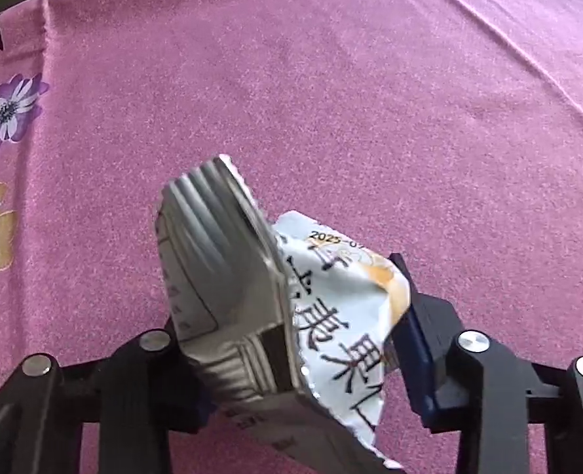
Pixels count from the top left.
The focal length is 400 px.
> Is the pink tablecloth at column 382, row 79 more in the foreground than the surface at column 204, row 332? Format: JSON
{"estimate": false}
> Is the surface at column 554, row 240 more in the foreground than the surface at column 133, row 146? Format: JSON
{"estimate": true}
> Is the surface at column 542, row 340 more in the foreground than the surface at column 289, row 0? Format: JSON
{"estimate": true}
